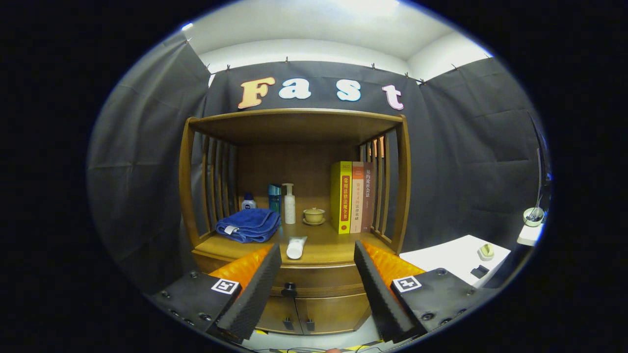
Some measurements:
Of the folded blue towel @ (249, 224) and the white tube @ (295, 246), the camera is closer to the white tube.
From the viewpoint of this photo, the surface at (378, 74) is 44.2 in away.
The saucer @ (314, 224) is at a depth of 24.2 in.
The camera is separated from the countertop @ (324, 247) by 17.0 in.
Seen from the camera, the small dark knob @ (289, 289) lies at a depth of 12.7 in.
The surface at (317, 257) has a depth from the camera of 14.5 in.
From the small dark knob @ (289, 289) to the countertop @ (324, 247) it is 6.9 in.
